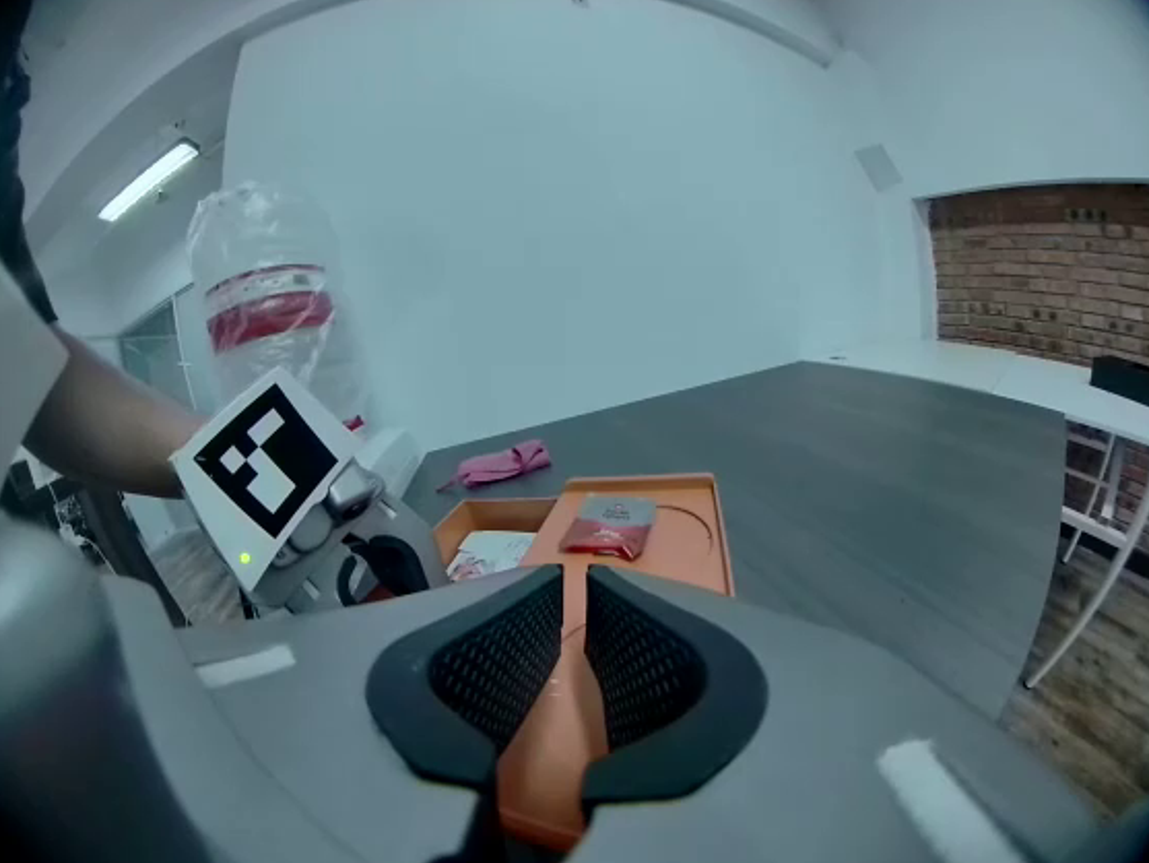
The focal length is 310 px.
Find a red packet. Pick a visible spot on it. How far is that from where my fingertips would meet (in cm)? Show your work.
Where the fingertips would meet: at (562, 562), depth ≈ 10.7 cm
Red packet: at (607, 527), depth ≈ 21.6 cm
Ahead = object depth - fingertip depth = 21.6 - 10.7 = 10.9 cm
Right of the fingertips ≈ 2.6 cm
Down from the fingertips ≈ 2.7 cm
Straight-line distance = sqrt(ahead^2 + right^2 + down^2) = sqrt(10.9^2 + 2.6^2 + 2.7^2) = 11.5 cm
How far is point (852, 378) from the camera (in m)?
0.639
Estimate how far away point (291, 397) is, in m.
0.115
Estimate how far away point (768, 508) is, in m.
0.296
